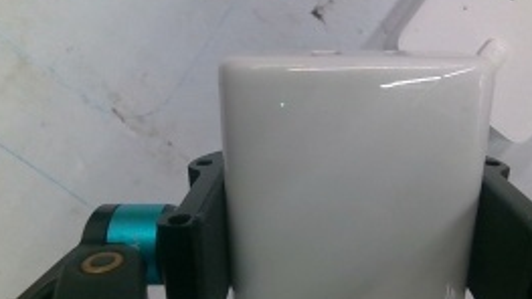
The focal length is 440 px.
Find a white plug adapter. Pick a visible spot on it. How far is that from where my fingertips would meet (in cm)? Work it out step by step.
Where the fingertips would meet: pixel (341, 209), depth ≈ 11.4 cm
White plug adapter: pixel (355, 130), depth ≈ 8.4 cm
Forward = object depth - fingertip depth = 8.4 - 11.4 = -3.0 cm
Right of the fingertips ≈ 0.0 cm
Down from the fingertips ≈ -1.7 cm
Total distance = √(forward² + right² + down²) = √((-3.0)² + 0.0² + (-1.7)²) = 3.4 cm
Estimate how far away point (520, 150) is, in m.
0.25
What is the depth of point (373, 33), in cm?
24.1
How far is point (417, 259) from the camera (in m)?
0.09
